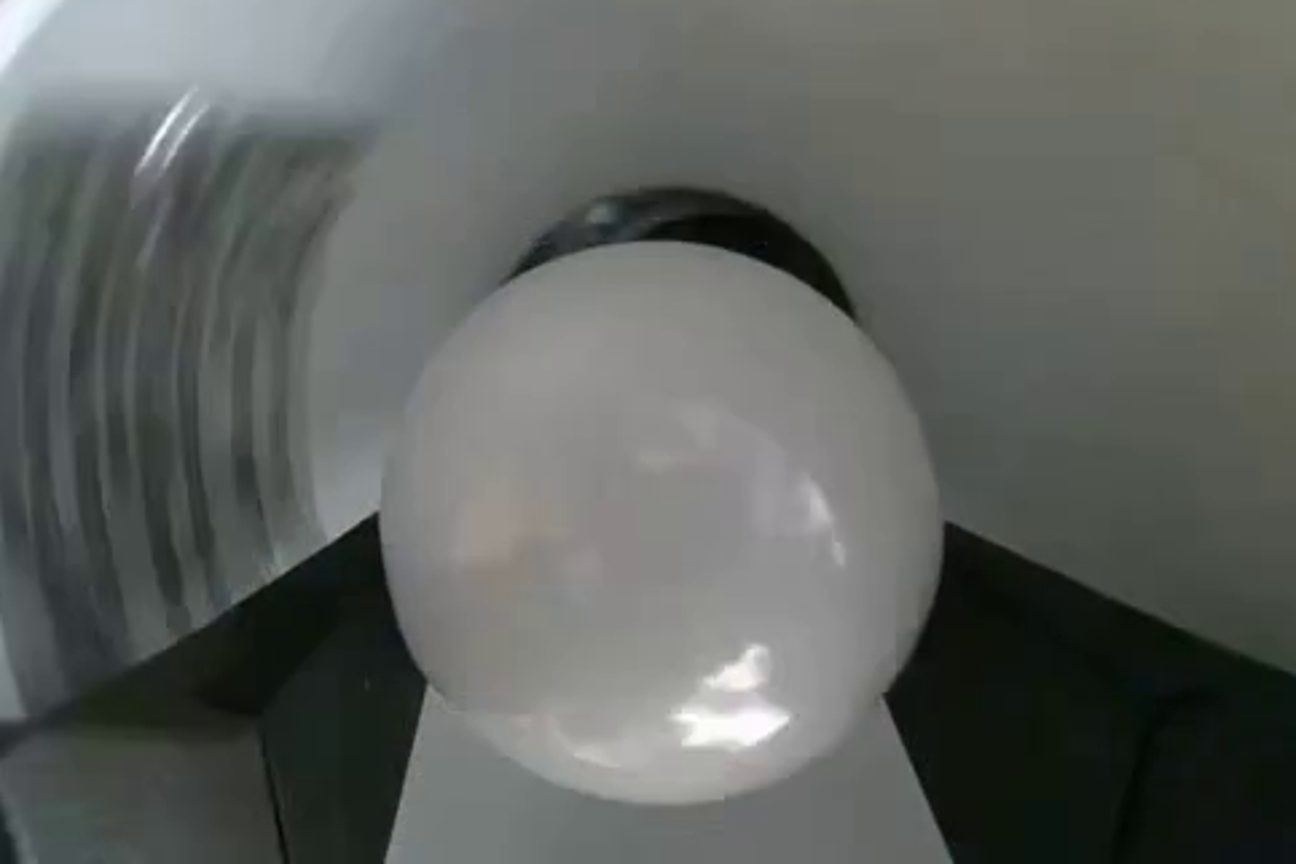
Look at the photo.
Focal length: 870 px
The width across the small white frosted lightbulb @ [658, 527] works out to 5.1 centimeters.
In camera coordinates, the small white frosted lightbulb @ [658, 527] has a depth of 7.5 centimeters.
